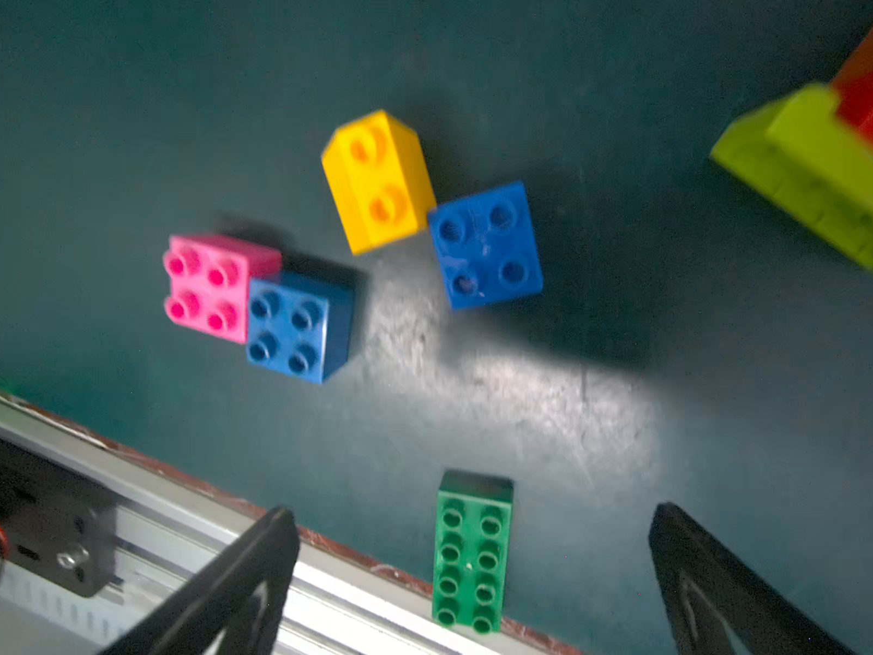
> What's nearer the fingertips, the long green brick located at [472, 549] or the pink brick located at [205, 287]? Tell me briefly.
The long green brick sits closer.
> Relative to my fingertips, how far to the side is the yellow brick located at [376, 180]? Tell me briefly.
Best guess: 0.027 meters to the left.
> How much higher or lower than the tool line is the yellow brick located at [376, 180], as seen by the wrist camera? Tell me briefly.
It's 0.074 meters up.
> What's the forward offset of the yellow brick located at [376, 180] from the fingertips along the tool axis? Tell me briefly.
The yellow brick located at [376, 180]: 0.053 meters.
